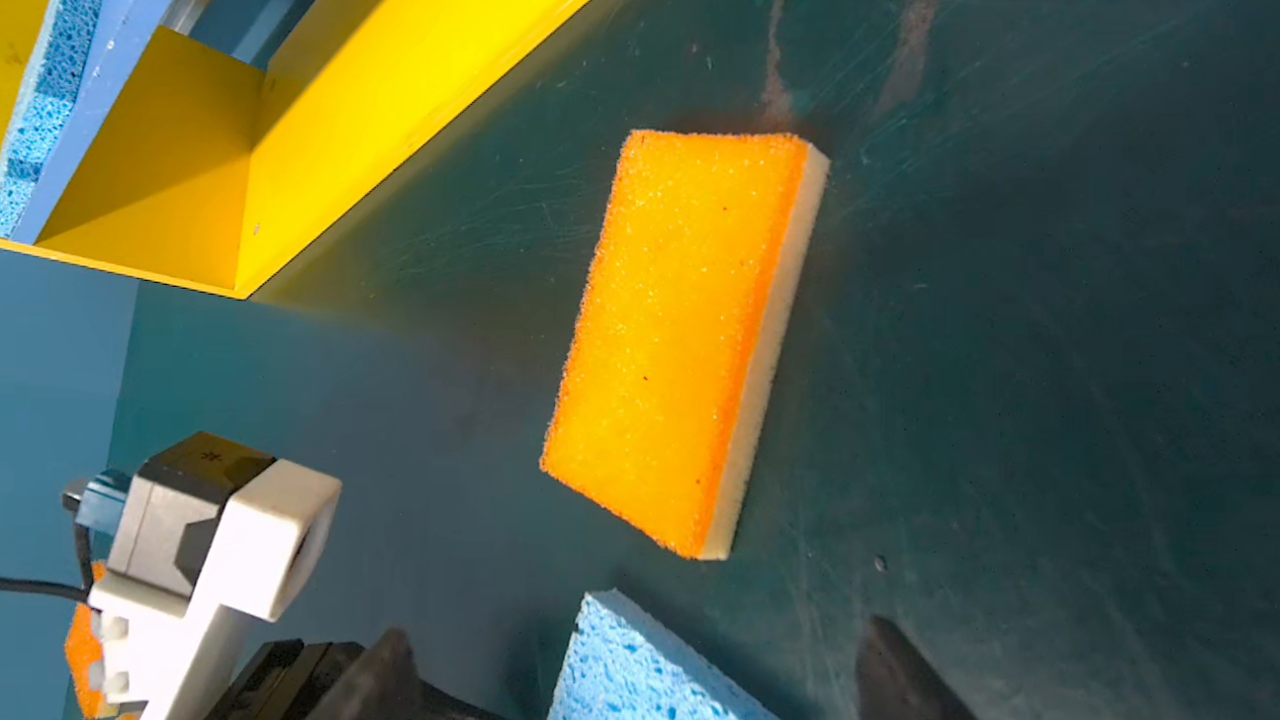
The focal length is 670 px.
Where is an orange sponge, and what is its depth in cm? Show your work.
Position in the image: (652, 436)
Opposite edges: (630, 522), (730, 137)
Apparent span = sqrt((730 - 630)^2 + (522 - 137)^2) = 398 px
Actual span: about 11.5 cm
Distance from the camera = focal length * actual span / apparent span = 670 * 11.5 / 398 = 19.4 cm
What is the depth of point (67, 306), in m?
0.750
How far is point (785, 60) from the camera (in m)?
0.226
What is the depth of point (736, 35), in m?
0.243
